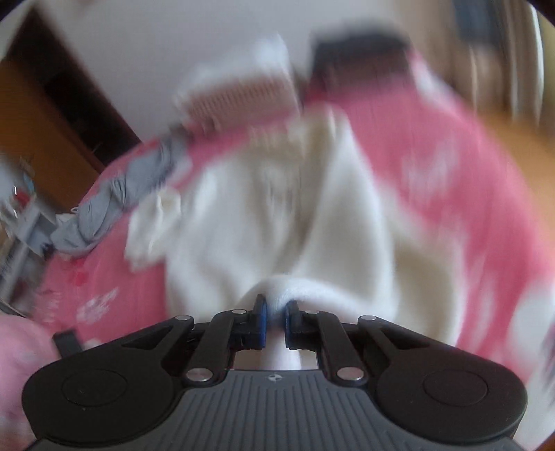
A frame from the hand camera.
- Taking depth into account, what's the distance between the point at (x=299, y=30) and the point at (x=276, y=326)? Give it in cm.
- approximately 152.0cm
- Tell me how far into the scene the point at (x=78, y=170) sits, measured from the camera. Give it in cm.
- approximately 183.5cm
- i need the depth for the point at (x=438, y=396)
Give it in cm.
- approximately 4.4cm
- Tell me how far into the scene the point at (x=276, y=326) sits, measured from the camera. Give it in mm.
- approximately 115mm
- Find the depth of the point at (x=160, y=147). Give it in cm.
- approximately 70.8cm
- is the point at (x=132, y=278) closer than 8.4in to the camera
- no
